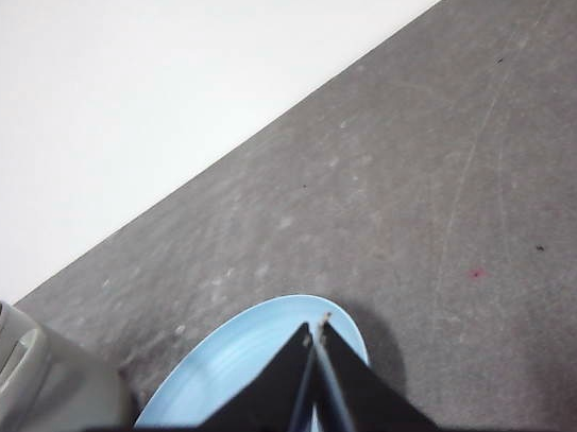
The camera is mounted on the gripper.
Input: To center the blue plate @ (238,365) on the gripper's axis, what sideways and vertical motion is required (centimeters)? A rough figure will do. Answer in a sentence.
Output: The gripper should go 6 centimeters to the left and 14 centimeters down.
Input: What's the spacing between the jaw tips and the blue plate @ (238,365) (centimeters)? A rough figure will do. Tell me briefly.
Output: Something like 23 centimeters.
